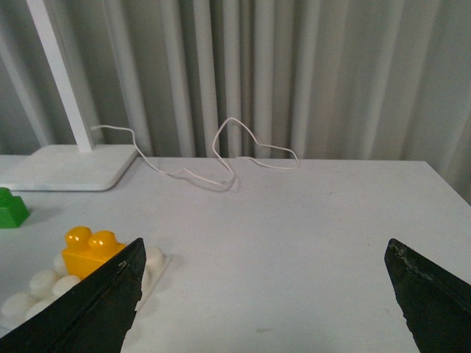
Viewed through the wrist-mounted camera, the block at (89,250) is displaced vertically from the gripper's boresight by 141 millimetres down.
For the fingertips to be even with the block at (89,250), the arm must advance 145 millimetres.
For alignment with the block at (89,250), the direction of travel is left.
